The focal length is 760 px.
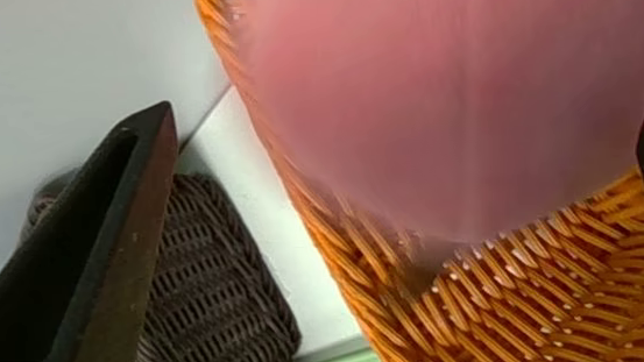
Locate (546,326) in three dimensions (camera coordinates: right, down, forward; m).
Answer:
(0.069, 0.045, 0.231)

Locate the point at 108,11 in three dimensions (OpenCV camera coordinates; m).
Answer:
(-0.083, -0.066, 0.297)

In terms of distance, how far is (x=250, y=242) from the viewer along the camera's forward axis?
0.485 metres

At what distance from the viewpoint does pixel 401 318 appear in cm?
23.8

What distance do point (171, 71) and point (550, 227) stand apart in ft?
0.724

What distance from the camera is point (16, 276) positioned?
91 mm

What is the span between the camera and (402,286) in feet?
0.791

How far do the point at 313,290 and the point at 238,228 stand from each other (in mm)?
64

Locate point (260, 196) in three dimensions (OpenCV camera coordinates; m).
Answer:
(-0.038, 0.009, 0.470)

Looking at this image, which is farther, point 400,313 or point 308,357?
point 308,357

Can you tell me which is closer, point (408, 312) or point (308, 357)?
point (408, 312)

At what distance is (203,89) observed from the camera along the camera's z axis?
17.27 inches

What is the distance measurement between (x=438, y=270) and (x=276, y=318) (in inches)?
9.78

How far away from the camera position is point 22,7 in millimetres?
267

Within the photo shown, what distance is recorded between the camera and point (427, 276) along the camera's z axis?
0.243 metres

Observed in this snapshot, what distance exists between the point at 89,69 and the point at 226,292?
17.3 centimetres

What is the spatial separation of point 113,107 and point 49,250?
31.6 centimetres

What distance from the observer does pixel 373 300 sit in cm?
23.7

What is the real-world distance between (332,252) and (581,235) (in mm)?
80

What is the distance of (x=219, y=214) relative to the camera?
48.0 cm
